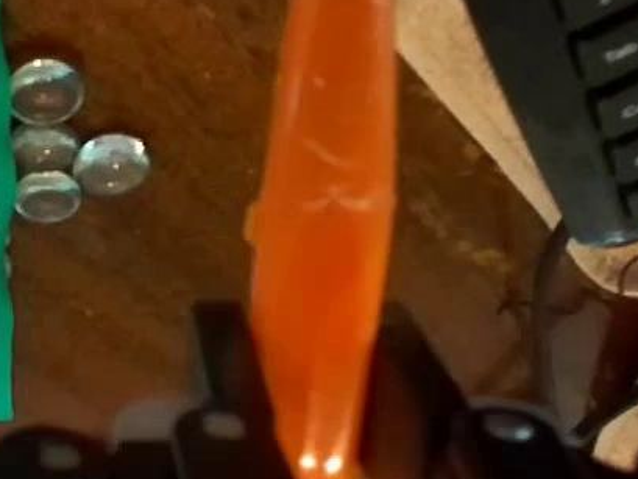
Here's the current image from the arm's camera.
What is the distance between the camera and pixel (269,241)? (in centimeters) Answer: 15.6
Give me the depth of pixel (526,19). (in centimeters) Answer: 21.3
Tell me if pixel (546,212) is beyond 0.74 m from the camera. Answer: no
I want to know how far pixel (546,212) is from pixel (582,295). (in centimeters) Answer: 5.0
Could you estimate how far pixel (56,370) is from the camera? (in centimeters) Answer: 36.9
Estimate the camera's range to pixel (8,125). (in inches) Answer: 10.3
